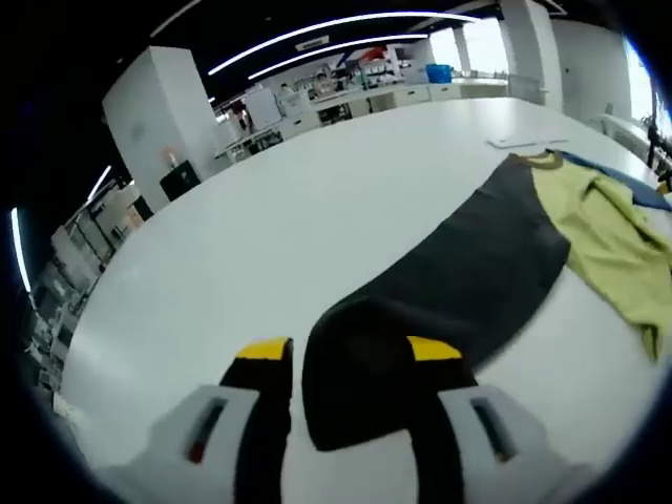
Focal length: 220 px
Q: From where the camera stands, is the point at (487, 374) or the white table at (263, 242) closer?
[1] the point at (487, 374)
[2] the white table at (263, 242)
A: 1
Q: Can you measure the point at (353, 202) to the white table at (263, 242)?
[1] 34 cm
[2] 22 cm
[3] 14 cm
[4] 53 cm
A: 3
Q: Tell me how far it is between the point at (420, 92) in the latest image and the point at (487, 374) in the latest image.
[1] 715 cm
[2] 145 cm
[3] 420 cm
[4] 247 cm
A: 4
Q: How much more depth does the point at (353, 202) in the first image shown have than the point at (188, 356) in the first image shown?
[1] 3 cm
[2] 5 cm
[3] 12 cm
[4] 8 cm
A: 3
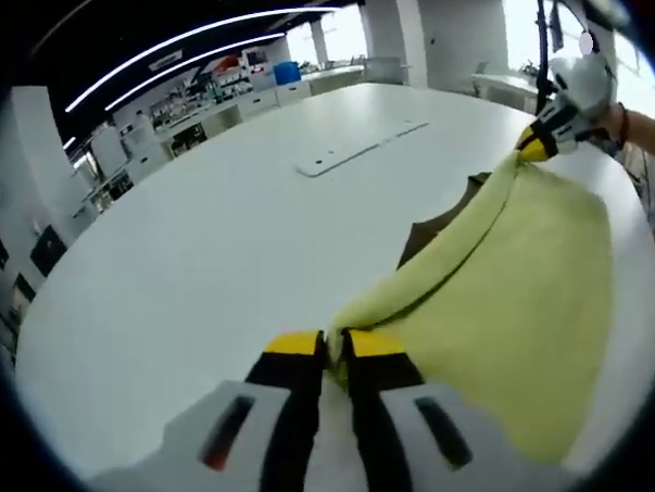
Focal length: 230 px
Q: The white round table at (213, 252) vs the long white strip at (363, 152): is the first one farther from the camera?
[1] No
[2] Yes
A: 1
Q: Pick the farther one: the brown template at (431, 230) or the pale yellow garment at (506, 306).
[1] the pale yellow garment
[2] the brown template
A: 2
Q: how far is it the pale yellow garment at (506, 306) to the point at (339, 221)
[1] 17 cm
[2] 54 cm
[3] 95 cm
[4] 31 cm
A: 1
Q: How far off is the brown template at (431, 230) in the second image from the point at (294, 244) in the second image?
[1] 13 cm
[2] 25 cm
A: 1
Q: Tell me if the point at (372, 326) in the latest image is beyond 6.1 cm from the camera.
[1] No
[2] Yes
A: 2
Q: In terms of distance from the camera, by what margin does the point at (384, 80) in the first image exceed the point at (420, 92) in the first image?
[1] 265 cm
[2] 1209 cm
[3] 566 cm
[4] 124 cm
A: 1
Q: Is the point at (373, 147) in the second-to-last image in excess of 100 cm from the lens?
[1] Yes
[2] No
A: 2
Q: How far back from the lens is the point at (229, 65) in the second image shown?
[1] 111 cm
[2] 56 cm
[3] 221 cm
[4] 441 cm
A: 4
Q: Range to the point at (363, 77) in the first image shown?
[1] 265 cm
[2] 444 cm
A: 2
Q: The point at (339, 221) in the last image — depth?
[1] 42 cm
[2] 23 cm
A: 2
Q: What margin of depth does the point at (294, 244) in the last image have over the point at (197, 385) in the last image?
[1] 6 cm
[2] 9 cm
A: 2
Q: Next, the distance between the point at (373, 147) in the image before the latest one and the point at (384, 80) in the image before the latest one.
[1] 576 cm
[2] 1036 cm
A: 1
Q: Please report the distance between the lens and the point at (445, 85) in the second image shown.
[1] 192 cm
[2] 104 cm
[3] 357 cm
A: 3
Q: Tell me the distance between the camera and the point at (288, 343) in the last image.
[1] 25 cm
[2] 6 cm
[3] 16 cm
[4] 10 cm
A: 4
